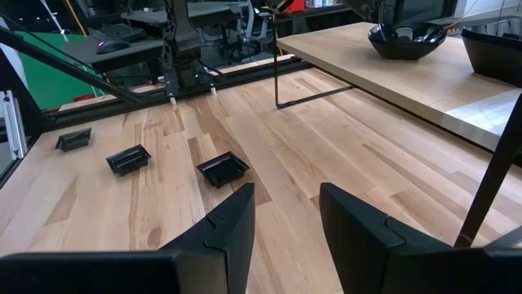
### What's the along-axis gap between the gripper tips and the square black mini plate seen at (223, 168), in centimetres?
27.1 cm.

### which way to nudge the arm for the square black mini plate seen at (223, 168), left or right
Left.

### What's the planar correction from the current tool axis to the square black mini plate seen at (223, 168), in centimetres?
Left by 7.6 cm; down by 11.8 cm.

